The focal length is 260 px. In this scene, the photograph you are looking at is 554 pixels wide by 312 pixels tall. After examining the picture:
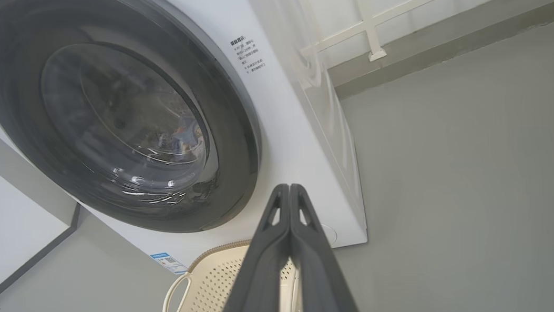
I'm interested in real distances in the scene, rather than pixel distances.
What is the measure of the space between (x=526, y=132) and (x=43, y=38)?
964 millimetres

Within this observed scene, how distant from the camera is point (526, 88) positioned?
2.315ft

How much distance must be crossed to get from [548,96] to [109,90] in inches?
40.60

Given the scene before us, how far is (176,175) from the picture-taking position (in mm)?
557

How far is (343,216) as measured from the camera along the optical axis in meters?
0.51

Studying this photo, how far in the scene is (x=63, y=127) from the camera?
484 millimetres

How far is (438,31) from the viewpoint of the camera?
1075 mm

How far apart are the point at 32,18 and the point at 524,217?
0.85 metres

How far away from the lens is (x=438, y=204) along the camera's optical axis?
567 mm

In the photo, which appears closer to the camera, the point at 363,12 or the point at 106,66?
the point at 106,66

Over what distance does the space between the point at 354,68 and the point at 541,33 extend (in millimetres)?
663

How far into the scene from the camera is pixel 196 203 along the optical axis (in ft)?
1.65

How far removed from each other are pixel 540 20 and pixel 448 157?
0.72 meters

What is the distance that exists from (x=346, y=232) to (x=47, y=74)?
61.1 centimetres

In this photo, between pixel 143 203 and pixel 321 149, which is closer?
pixel 321 149

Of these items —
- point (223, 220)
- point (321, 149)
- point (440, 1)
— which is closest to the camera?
point (321, 149)

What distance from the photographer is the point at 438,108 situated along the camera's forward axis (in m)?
0.82

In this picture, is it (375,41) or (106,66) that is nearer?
(106,66)

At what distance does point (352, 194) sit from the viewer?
52.1 centimetres

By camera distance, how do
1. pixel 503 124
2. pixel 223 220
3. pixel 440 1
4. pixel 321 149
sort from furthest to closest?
pixel 440 1 → pixel 503 124 → pixel 223 220 → pixel 321 149

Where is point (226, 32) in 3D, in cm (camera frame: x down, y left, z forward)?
(-15.4, 6.4, 33.3)

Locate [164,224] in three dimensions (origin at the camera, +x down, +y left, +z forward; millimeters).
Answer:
(148, 243, 548)

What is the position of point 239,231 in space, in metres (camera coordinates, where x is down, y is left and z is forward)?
(0.173, 0.086, 0.581)
